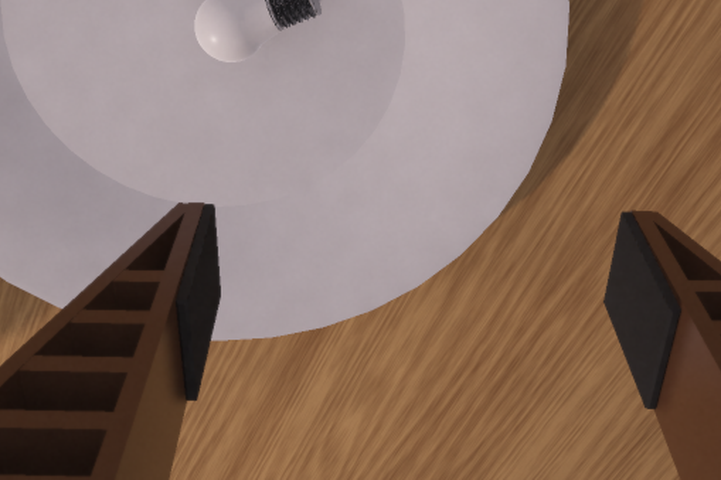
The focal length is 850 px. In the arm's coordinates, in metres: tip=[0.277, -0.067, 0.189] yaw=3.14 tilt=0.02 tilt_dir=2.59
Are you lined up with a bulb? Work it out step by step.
Bulb: pixel (252, 17)
Where the gripper would land: (383, 1)
Offset right in the picture: about -0.035 m
Offset up in the picture: about 0.001 m
Picture right, in the arm's axes = (cos(yaw), sin(yaw)) = (cos(3.14), sin(3.14)) = (-1.000, 0.002)
Picture up, in the arm's axes = (-sin(yaw), cos(yaw)) = (-0.002, -1.000)
Move = offset right * picture right + offset up * picture up = -0.035 * (-1.000, 0.002) + 0.001 * (-0.002, -1.000) = (0.035, -0.001) m
Target = tip + move = (0.277, -0.067) + (0.035, -0.001) = (0.312, -0.068) m
Distance to move = sqrt(0.035^2 + (-0.001)^2) = 0.035 m
Lined up (within 0.02 m)? 0.035 >= 0.02, so no
